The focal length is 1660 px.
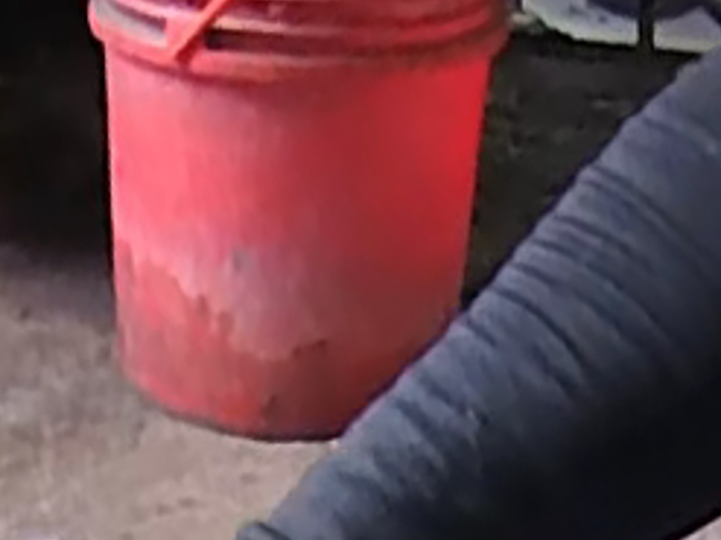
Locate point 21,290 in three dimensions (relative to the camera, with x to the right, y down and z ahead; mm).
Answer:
(-302, 18, 1474)

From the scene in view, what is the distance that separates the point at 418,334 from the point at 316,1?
0.331 meters

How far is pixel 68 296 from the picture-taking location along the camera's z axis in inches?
58.63

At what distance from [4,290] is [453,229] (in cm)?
42.6

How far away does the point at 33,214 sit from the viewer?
5.244ft

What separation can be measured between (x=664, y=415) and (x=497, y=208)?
1.853 m

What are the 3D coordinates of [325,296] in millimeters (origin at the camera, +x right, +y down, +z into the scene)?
(-26, 20, 1247)

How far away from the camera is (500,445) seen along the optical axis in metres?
0.338

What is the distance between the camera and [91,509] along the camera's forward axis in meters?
1.144

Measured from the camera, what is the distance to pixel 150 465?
1.224 meters

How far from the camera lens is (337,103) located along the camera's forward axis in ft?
3.741

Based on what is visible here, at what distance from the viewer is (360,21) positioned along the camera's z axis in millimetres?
1097

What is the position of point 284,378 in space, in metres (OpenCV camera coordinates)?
(-0.056, 0.079, 1.215)

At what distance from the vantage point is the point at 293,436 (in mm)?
1236

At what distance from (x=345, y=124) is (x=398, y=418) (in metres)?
0.829

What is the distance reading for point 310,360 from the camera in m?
1.212

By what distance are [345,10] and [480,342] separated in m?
0.766
